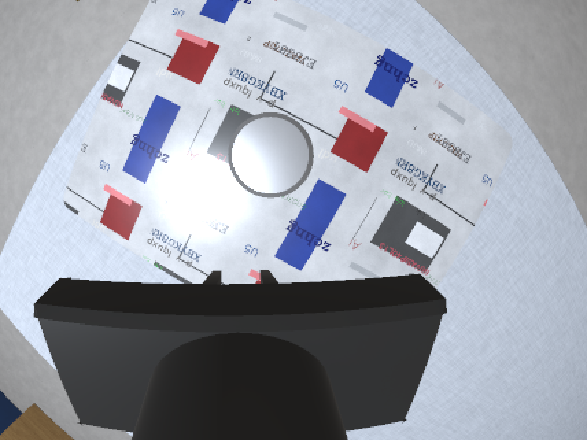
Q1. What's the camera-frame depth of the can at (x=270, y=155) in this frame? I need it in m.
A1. 0.244

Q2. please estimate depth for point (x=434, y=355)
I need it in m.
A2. 0.418

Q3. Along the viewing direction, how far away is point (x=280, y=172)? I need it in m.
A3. 0.247

